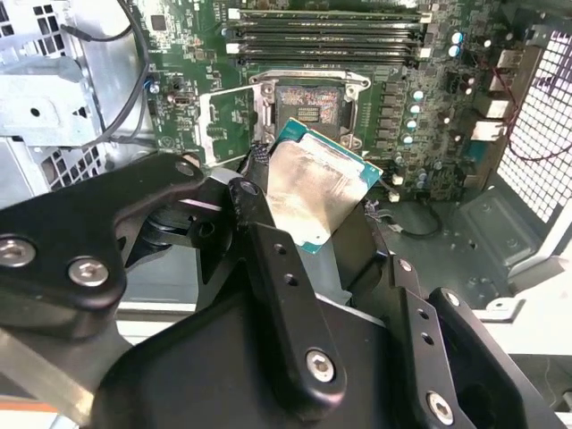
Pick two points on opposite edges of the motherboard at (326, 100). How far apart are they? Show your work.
True size ~ 29.7 cm
Opposite edges: (149, 100), (506, 100)
Size in the image = 506 - 149 = 357 px
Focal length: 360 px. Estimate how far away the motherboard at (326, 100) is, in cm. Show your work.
Distance = focal length * true size / size in the image = 360 * 29.7 / 357 = 29.9 cm
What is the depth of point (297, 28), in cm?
27.4
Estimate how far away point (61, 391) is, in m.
0.054
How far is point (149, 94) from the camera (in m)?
0.310
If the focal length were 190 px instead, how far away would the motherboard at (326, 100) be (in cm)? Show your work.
Distance = focal length * true size / size in the image = 190 * 29.7 / 357 = 15.8 cm
